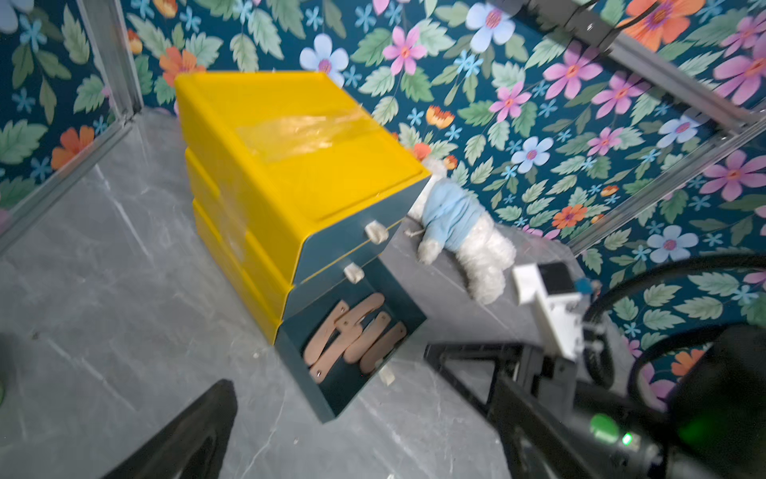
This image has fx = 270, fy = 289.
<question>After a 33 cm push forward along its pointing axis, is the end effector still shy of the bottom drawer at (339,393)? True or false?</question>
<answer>False.</answer>
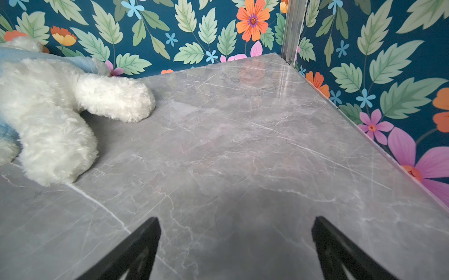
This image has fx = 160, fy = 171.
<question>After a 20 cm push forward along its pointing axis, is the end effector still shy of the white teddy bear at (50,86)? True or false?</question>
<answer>False.</answer>
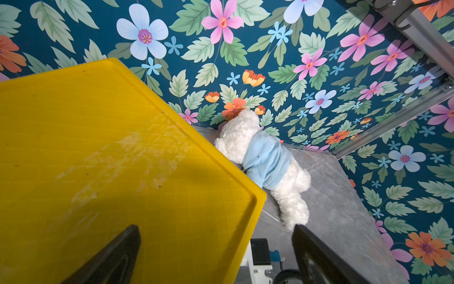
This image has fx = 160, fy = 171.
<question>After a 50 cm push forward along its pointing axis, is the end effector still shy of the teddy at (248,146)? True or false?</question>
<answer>False.</answer>
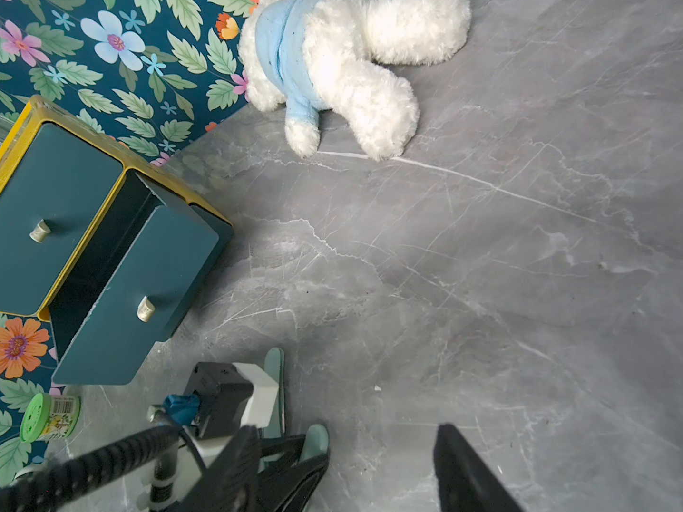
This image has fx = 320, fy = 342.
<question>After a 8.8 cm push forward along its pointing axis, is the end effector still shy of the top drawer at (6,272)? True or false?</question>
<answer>True.</answer>
